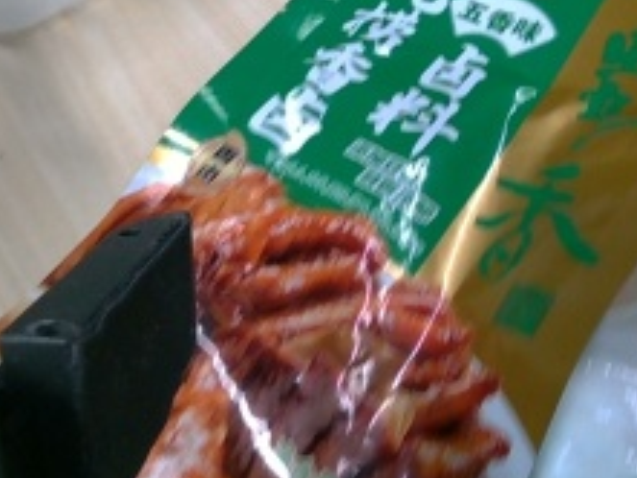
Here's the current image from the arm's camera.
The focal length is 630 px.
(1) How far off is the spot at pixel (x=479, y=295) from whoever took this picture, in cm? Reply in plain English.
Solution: From where the picture was taken, the spot at pixel (x=479, y=295) is about 17.3 centimetres away.
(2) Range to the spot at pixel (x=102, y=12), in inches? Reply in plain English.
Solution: The distance from the camera to the spot at pixel (x=102, y=12) is 10.1 inches.
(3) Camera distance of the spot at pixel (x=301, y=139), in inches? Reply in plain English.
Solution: The spot at pixel (x=301, y=139) has a depth from the camera of 8.1 inches.
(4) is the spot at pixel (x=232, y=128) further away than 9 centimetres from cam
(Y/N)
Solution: Y
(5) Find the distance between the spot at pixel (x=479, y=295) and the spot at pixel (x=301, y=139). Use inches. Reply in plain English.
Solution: The spot at pixel (x=479, y=295) and the spot at pixel (x=301, y=139) sit about 3.1 inches from each other.
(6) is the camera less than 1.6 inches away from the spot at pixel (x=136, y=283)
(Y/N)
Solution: N
